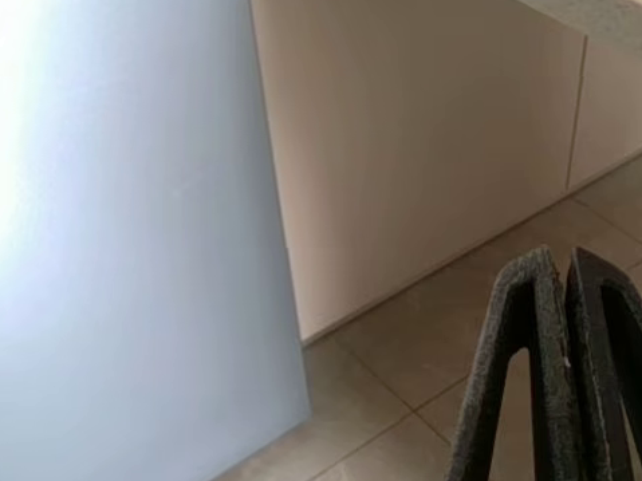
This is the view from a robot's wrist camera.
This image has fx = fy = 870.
(1) What's the as-the-crow-flies distance from pixel (199, 43) to pixel (236, 236)? (in feet)
Solution: 0.8
(2) From this vantage point, how far off is pixel (476, 247)? (in feet)
Solution: 5.3
(3) Find which of pixel (50, 464) and pixel (485, 38) lies farther from the camera.
Solution: pixel (485, 38)
(4) Report the depth value at pixel (199, 43). (in feet)
Solution: 3.1
